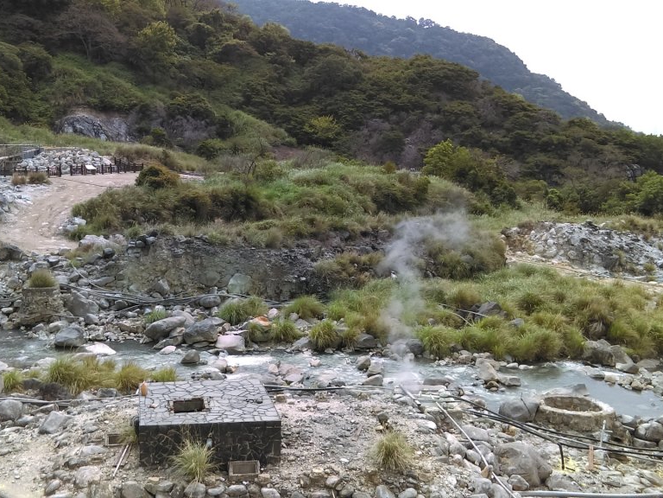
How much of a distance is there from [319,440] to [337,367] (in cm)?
360

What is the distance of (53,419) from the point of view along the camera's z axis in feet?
18.2

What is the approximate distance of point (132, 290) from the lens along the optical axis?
11807mm

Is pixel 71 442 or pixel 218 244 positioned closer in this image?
pixel 71 442

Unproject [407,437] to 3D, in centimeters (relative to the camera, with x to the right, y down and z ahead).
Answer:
(70, 174, 561)

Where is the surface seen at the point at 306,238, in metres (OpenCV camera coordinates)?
(-0.63, -0.27, 14.76)

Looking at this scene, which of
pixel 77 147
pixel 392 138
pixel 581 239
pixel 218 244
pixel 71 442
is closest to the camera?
pixel 71 442

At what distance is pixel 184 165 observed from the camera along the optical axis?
22741 millimetres

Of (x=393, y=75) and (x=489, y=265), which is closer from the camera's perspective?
(x=489, y=265)

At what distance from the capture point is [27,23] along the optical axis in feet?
110

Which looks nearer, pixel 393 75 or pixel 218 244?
pixel 218 244

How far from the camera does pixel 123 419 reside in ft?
18.2

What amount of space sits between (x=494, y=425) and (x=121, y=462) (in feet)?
13.2

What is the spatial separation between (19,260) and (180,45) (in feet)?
103

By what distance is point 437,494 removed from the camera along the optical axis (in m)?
4.79

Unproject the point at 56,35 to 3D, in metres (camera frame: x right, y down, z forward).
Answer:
(-15.84, -12.32, 33.80)

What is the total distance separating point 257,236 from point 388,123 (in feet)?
81.1

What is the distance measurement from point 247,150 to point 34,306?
64.2 ft

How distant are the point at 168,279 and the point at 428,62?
3392cm

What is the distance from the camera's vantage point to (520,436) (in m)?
6.59

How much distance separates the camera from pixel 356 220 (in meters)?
16.5

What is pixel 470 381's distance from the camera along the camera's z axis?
869cm

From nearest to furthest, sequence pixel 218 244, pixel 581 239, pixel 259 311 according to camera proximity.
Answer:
pixel 259 311
pixel 218 244
pixel 581 239
